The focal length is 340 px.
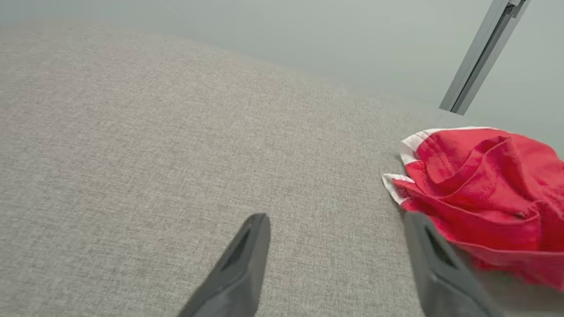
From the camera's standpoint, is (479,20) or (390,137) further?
(479,20)

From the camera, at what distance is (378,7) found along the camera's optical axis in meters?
0.619

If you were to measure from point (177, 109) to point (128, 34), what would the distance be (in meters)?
0.179

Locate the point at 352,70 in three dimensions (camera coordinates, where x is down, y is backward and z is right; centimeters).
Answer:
(-17.6, -69.0, 14.0)

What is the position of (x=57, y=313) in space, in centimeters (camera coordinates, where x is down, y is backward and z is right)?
(6.5, -15.4, -9.3)

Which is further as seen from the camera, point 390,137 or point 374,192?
point 390,137

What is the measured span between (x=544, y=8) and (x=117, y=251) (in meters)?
0.748

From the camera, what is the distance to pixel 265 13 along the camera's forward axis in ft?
2.182

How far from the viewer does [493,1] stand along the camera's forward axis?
0.571 m

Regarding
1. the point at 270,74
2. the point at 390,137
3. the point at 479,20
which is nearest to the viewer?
the point at 390,137

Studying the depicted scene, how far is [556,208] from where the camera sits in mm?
181

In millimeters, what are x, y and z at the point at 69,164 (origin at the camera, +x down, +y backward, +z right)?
(4, -221, -122)

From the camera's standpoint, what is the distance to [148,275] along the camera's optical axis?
0.171 m

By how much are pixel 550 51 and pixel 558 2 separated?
0.298ft

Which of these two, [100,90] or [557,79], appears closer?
[100,90]

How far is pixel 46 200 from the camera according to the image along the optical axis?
19.8cm

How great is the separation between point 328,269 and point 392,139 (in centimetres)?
16.5

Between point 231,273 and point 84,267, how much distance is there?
0.395 feet

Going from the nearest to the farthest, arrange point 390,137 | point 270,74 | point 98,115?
point 98,115, point 390,137, point 270,74

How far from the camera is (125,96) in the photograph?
11.42 inches

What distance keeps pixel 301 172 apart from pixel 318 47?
493mm

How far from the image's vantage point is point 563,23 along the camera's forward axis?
1.855 ft

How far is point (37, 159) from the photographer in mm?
220
